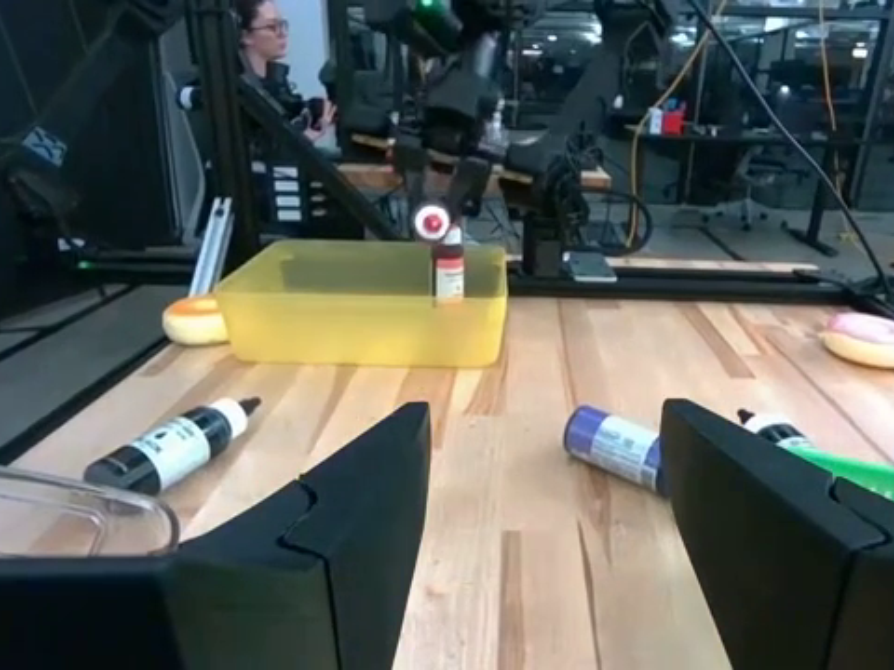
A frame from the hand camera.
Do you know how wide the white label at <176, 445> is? Edge to edge, the white label at <176, 445> spans 3.4 centimetres.
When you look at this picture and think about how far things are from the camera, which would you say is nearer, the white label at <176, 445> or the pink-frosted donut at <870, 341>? Looking at the white label at <176, 445> and the pink-frosted donut at <870, 341>, the camera sits closer to the white label.
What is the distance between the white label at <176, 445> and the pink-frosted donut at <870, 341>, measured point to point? The distance of the white label at <176, 445> from the pink-frosted donut at <870, 341> is about 57.6 centimetres.
